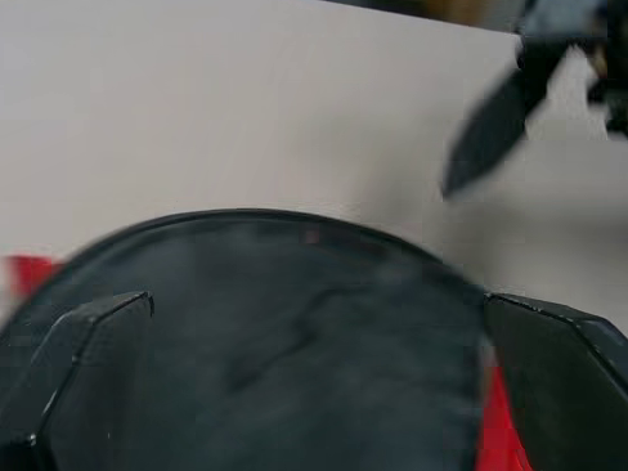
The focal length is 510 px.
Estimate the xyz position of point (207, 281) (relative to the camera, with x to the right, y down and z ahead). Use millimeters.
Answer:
(-47, 20, 220)

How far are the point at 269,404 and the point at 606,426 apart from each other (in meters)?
0.125

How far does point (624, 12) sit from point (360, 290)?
5.55 inches

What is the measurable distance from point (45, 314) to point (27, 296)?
15mm

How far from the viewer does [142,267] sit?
221mm

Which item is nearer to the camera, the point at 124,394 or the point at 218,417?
the point at 124,394

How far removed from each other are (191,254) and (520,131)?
147 millimetres

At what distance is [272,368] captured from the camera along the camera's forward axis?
0.188m

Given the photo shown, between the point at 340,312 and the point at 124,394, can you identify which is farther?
the point at 340,312

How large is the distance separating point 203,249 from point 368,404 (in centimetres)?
10.5

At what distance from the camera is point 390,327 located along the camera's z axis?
0.714 ft

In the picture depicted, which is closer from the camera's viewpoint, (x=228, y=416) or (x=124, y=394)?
(x=124, y=394)

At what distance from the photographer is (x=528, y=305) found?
0.093 meters

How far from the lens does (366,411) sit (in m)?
0.180

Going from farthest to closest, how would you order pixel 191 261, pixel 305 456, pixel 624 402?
pixel 191 261
pixel 305 456
pixel 624 402

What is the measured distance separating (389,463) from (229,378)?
0.062m

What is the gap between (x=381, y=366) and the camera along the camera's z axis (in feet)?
0.654

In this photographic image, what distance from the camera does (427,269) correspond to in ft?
0.827

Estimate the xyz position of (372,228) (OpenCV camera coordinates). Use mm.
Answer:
(30, -3, 269)

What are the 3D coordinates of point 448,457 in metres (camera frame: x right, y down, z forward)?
(0.046, 0.076, 0.172)

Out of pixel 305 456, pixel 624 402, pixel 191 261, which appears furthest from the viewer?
pixel 191 261

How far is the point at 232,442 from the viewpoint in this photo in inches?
6.40

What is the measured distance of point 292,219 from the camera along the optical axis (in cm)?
26.3
